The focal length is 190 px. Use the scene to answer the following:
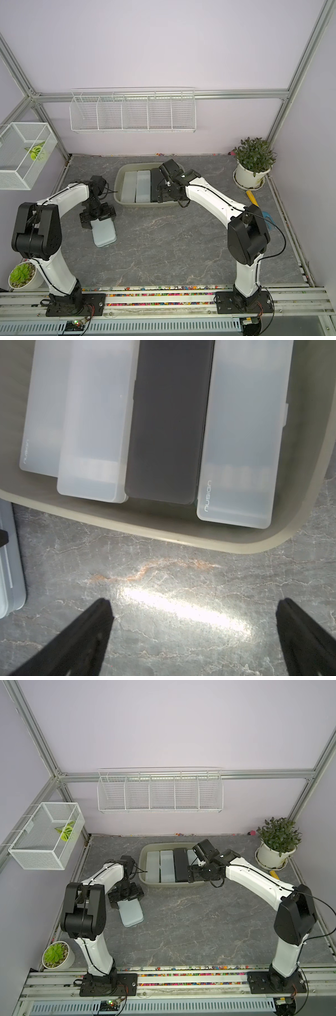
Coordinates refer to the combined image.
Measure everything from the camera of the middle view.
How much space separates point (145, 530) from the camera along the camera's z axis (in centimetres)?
17.4

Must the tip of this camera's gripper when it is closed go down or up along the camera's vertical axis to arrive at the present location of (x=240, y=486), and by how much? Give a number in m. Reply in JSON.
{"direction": "up", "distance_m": 0.067}

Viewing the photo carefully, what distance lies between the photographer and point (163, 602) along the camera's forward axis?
237 mm

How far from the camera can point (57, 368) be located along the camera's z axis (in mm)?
231

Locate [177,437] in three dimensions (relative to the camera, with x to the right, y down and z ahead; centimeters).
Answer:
(1.0, -6.0, 17.1)

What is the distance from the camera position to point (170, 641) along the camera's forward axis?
0.236 meters

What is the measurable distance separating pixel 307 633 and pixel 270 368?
0.596 feet

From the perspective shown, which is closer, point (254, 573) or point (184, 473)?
point (184, 473)

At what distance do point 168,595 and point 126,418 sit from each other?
19.2 cm

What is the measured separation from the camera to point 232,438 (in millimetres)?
160

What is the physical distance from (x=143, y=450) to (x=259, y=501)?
0.115 meters

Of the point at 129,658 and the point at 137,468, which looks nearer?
the point at 137,468

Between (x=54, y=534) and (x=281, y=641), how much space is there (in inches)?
11.02

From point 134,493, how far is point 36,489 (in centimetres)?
12.1

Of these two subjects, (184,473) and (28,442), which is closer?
(184,473)

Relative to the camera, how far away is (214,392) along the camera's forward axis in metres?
0.162

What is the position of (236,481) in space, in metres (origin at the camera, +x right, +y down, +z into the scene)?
(0.061, -0.022, 0.161)

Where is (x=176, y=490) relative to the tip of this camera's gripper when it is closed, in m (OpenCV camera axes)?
(-0.004, -0.064, 0.077)

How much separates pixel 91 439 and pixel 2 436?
0.105 m

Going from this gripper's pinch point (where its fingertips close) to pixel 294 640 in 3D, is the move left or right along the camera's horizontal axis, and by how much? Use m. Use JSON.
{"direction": "right", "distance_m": 0.041}

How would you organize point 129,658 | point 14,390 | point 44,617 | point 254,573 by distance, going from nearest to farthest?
point 254,573 < point 14,390 < point 129,658 < point 44,617

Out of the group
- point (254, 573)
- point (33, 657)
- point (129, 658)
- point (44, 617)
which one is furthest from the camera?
point (44, 617)

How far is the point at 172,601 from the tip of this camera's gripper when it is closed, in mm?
150

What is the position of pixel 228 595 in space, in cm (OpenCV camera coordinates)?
(7.1, 9.6, 21.5)

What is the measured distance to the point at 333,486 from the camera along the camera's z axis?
7.16 inches

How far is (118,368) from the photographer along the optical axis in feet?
0.625

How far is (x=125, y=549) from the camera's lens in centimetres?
24.8
